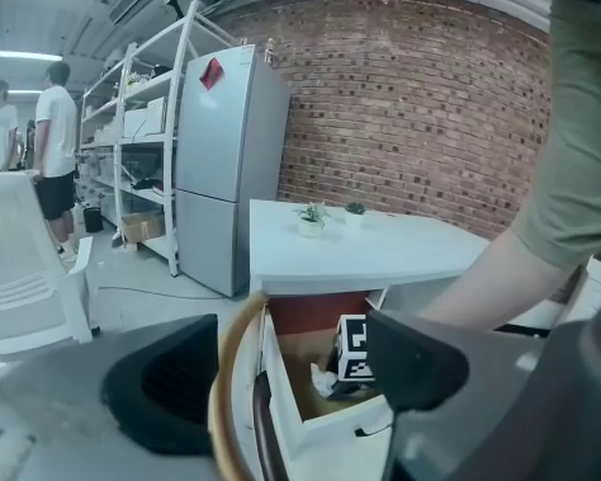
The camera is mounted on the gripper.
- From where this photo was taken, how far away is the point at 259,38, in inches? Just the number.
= 42.4
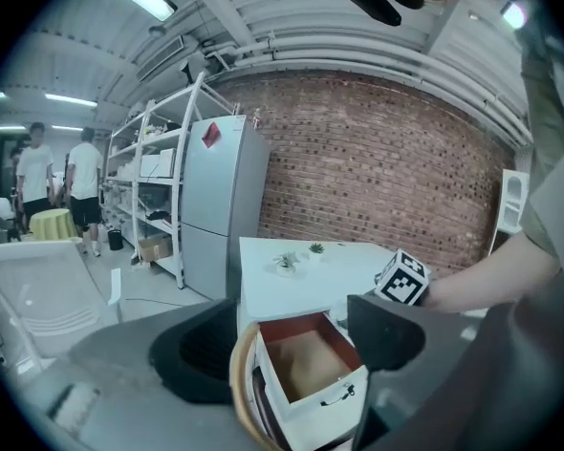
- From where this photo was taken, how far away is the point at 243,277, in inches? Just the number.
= 18.5
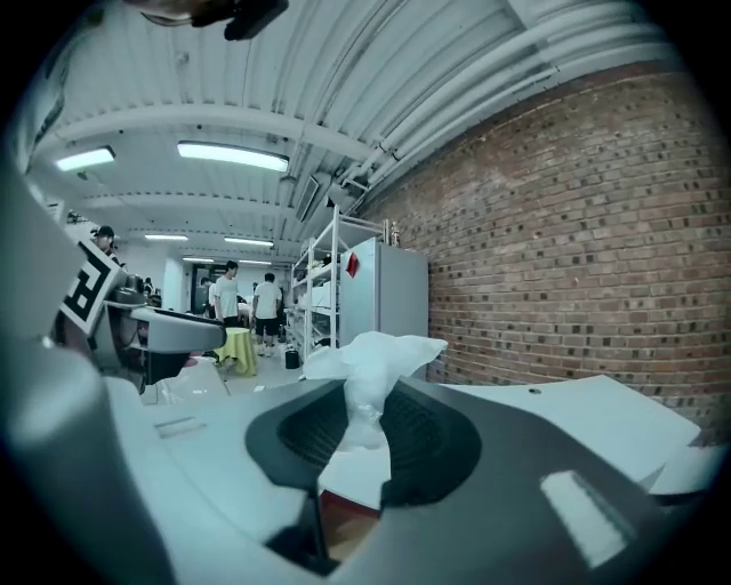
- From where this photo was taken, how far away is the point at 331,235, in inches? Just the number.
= 73.7
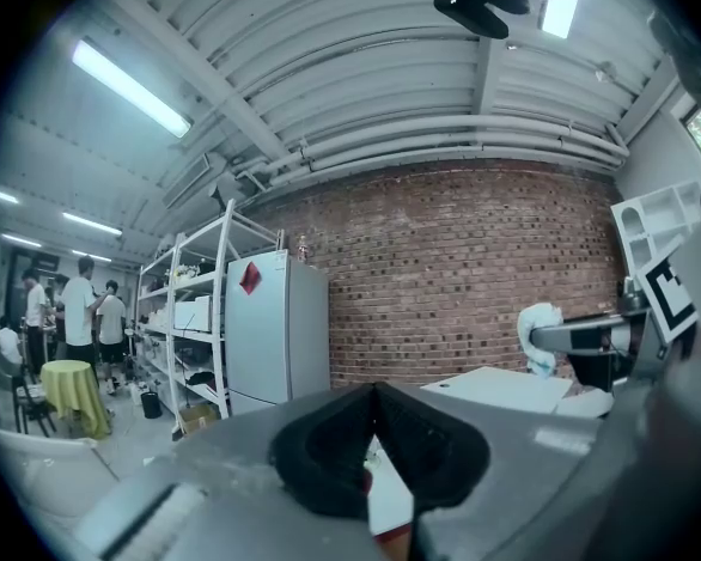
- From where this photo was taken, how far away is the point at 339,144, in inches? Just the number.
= 50.3
